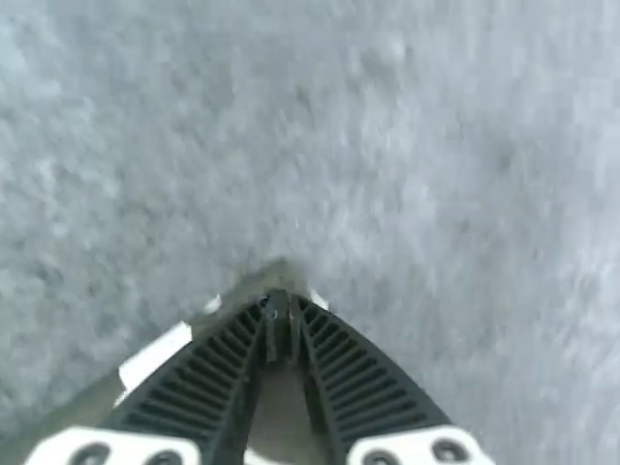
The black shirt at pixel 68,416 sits 132 mm from the camera.
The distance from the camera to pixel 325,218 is 138 mm.
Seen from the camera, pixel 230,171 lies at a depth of 131 mm.
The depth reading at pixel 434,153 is 141 mm.
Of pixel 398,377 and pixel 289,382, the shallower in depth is pixel 398,377.
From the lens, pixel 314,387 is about 98 mm away.
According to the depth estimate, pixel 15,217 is 123 mm from the camera.
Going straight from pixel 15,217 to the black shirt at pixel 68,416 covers 61 mm.
